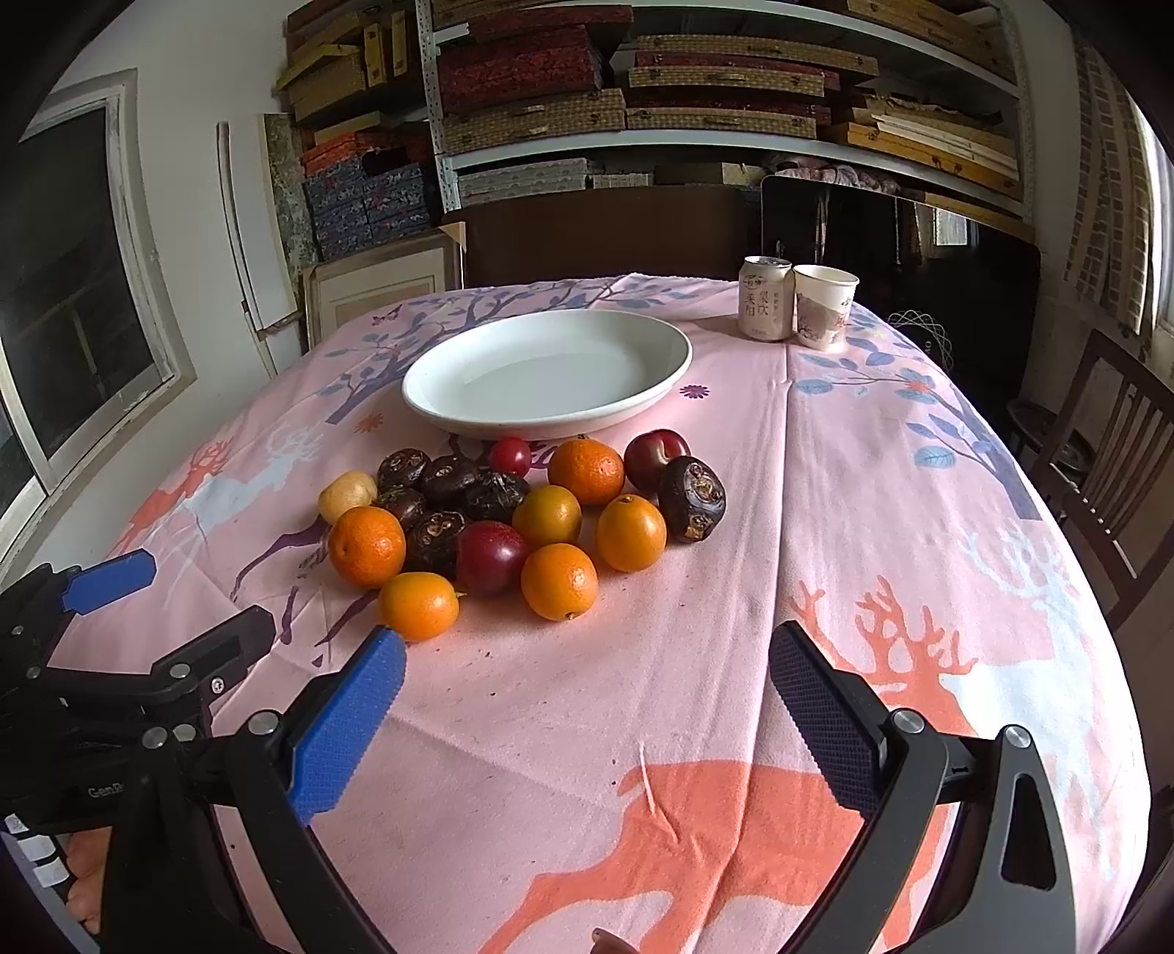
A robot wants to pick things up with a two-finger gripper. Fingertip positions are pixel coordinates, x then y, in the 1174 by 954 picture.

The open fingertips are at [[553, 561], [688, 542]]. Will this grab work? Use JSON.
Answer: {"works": false, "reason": "blocked"}

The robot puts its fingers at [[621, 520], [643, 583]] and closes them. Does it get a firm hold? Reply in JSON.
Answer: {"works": true}

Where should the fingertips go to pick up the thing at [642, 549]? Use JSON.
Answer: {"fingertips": [[589, 521], [672, 584]]}

